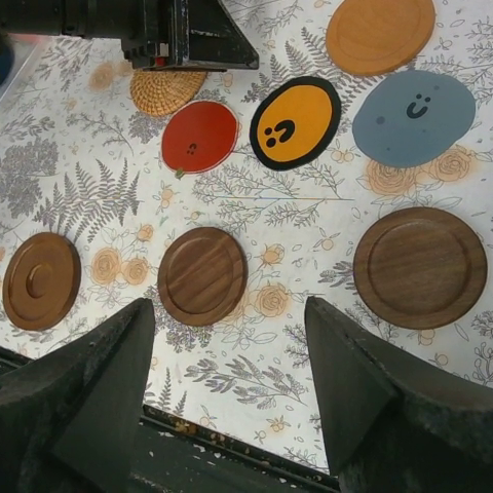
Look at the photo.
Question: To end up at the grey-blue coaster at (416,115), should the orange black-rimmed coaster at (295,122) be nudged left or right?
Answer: right

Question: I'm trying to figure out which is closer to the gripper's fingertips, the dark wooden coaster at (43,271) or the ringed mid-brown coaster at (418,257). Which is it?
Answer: ringed mid-brown coaster

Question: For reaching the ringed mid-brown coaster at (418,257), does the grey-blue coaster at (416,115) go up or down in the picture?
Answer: down

